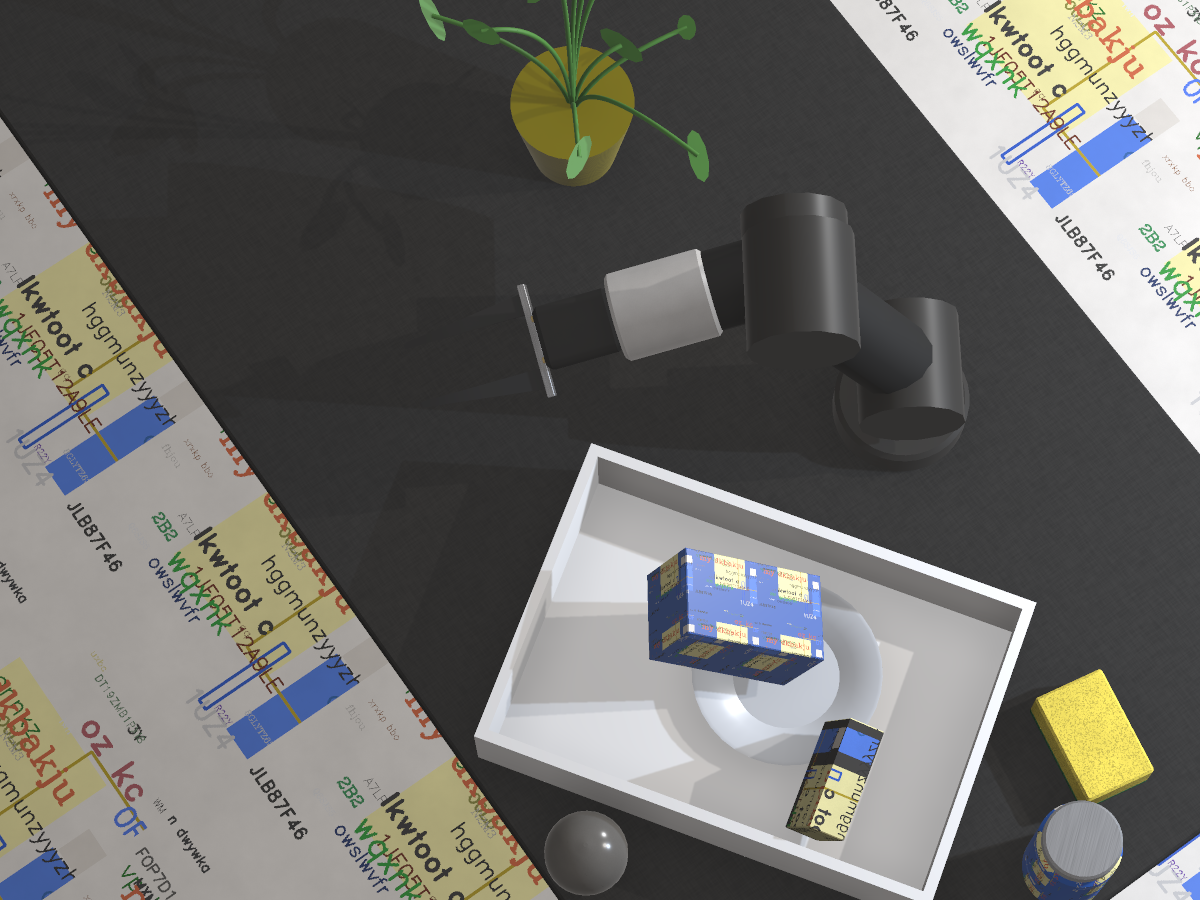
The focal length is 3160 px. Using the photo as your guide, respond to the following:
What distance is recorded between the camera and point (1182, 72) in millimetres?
3459

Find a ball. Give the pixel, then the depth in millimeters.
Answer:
(586, 853), 2470 millimeters

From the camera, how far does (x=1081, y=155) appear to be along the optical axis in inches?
134.99

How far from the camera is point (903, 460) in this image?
2605 millimetres

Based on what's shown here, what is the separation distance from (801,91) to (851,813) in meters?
0.659

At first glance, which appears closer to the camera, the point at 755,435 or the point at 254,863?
the point at 755,435

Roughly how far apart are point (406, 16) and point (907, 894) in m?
0.891

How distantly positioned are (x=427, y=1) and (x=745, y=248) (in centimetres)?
36.9

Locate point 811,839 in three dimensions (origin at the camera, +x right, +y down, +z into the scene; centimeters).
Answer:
(17.0, 31.3, 253.6)

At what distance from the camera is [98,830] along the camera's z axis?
10.519 ft

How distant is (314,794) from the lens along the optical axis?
10.551ft

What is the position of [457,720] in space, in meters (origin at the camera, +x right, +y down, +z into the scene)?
(-0.116, 0.220, 2.572)

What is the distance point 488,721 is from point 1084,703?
18.81 inches

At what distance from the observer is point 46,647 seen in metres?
3.266

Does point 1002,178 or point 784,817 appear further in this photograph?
point 1002,178

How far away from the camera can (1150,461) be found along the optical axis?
2.636m

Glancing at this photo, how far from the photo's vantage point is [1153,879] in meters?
3.182

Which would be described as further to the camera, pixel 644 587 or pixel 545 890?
pixel 545 890
